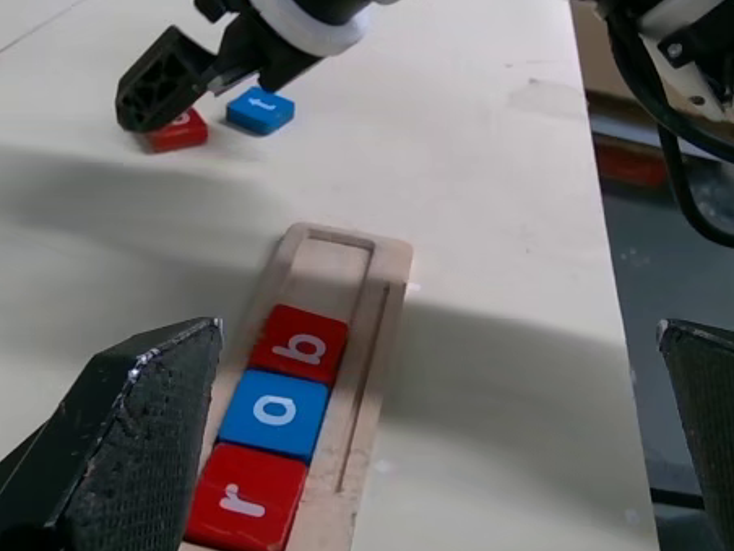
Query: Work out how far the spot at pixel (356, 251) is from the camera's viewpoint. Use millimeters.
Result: 317 mm
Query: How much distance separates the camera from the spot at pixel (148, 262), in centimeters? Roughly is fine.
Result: 30 cm
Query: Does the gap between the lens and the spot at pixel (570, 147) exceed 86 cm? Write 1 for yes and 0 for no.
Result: 0
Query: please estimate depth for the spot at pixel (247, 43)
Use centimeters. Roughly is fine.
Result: 28 cm
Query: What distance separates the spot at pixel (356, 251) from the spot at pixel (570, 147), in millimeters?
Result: 209 mm
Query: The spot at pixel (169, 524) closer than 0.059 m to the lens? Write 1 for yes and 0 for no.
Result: 0
